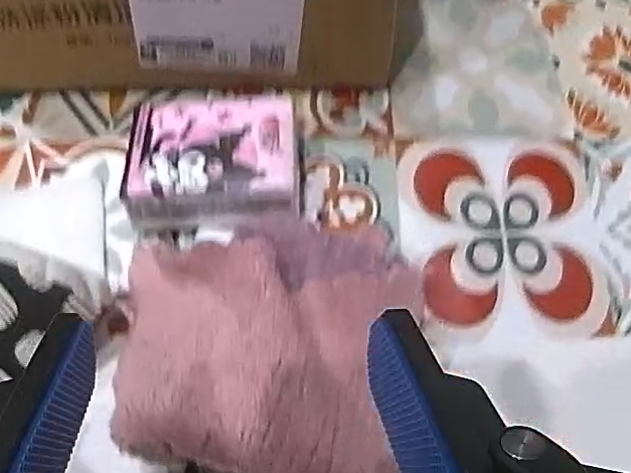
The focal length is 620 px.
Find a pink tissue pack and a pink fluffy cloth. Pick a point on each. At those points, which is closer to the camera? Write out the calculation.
Pink tissue pack: at (200, 160), depth: about 24.3 cm
Pink fluffy cloth: at (240, 373), depth: about 18.0 cm
Comparison: 18.0 < 24.3
Closer to the camera: pink fluffy cloth
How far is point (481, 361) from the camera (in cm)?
21.2
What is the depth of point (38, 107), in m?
0.312
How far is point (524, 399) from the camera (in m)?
0.201
